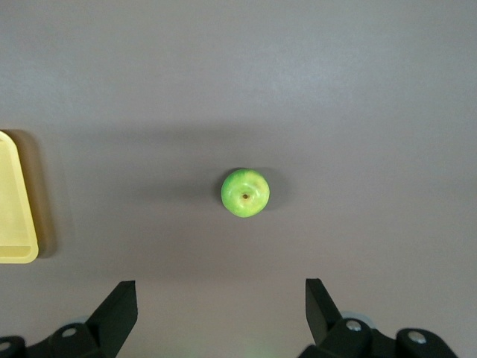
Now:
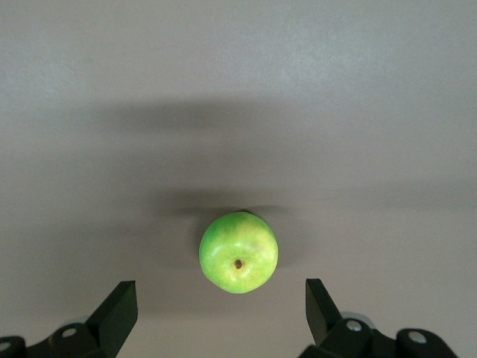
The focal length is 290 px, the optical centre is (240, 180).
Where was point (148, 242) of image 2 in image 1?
[186, 190]
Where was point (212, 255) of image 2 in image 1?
[230, 190]
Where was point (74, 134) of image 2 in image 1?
[145, 119]
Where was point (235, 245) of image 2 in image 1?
[244, 184]
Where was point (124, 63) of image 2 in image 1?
[180, 76]
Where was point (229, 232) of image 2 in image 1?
[240, 176]
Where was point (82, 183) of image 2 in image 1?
[147, 150]
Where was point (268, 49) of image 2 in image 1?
[265, 71]
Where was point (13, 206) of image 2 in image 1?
[100, 165]
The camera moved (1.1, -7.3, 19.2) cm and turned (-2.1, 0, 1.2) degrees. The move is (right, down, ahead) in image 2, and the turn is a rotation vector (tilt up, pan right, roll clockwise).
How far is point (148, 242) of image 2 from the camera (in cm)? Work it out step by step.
In image 1: (186, 190)
Lens distortion: small
Corrected for the turn = (186, 190) rotated by (2.1, 0, -1.2) degrees = (186, 180)
Disparity in y = 180 - 242 = -62 px
Pixels from centre = 180 - 180 = 0 px
Depth = (focal length * move down - pixels from centre * move ahead) / disparity = (290 * (-7.3) - 0 * 19.2) / (-62) = (-2117 - 0) / (-62) = -2117 / (-62) = 34.1 cm
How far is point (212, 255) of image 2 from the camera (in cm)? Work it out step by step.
In image 1: (230, 190)
Lens distortion: small
Corrected for the turn = (230, 190) rotated by (2.1, 0, -1.2) degrees = (230, 180)
Disparity in y = 180 - 255 = -75 px
Pixels from centre = 180 - 180 = 0 px
Depth = (focal length * move down - pixels from centre * move ahead) / disparity = (290 * (-7.3) - 0 * 19.2) / (-75) = (-2117 - 0) / (-75) = -2117 / (-75) = 28.2 cm
